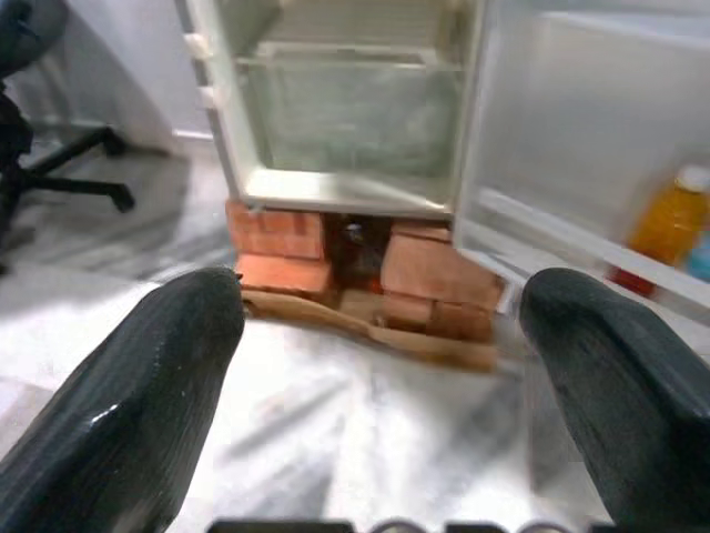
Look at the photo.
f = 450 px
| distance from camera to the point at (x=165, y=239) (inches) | 44.9 |
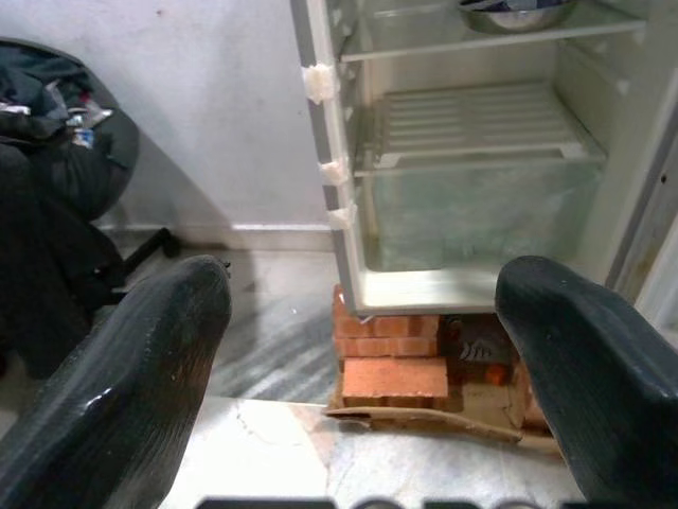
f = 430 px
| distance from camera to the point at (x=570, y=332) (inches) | 2.9 |
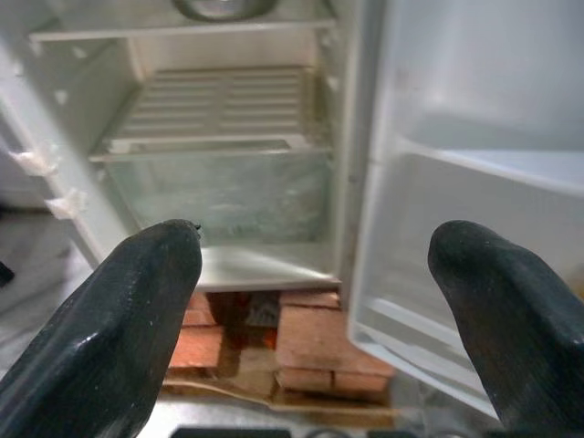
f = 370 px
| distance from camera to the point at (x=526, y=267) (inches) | 2.8 |
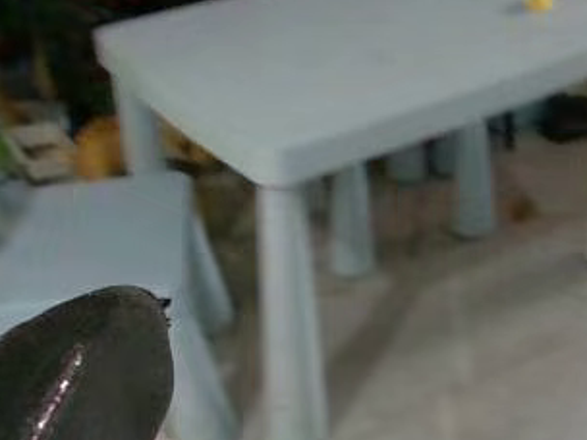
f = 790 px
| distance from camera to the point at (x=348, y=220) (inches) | 52.7 |
